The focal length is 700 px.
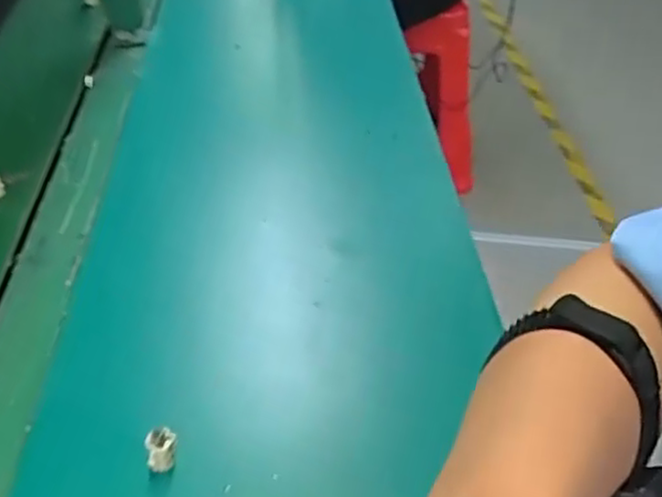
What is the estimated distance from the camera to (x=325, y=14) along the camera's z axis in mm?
908

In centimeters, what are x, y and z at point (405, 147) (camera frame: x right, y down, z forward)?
(6.9, -9.3, 65.8)

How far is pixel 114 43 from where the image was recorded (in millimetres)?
826

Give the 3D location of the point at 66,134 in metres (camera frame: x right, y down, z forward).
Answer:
(-0.256, -0.110, 0.668)

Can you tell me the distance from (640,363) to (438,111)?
157.1cm

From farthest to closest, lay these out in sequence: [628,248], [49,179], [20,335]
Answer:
[49,179] > [20,335] > [628,248]

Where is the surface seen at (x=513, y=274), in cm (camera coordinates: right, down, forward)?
(27.4, 3.9, 108.2)

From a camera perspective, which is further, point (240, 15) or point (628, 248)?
point (240, 15)

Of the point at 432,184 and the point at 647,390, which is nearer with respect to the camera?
the point at 647,390

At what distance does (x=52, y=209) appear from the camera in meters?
0.58

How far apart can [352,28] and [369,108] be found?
197mm

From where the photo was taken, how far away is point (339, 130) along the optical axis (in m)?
0.68

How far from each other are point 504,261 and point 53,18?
73.7 cm

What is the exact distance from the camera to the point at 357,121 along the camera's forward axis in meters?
0.69

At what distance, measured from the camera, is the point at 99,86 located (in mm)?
760

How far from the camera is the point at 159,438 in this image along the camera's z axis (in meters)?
0.39

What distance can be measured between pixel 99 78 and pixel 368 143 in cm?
32.5

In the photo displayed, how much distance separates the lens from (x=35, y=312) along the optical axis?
48.8 cm

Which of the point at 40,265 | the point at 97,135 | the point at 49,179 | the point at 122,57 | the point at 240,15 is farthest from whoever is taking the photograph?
the point at 240,15

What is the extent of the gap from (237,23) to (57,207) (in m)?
0.40

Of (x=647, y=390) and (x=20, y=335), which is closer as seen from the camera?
(x=647, y=390)

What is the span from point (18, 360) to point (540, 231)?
1.86 metres

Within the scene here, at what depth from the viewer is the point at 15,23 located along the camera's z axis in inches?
37.21
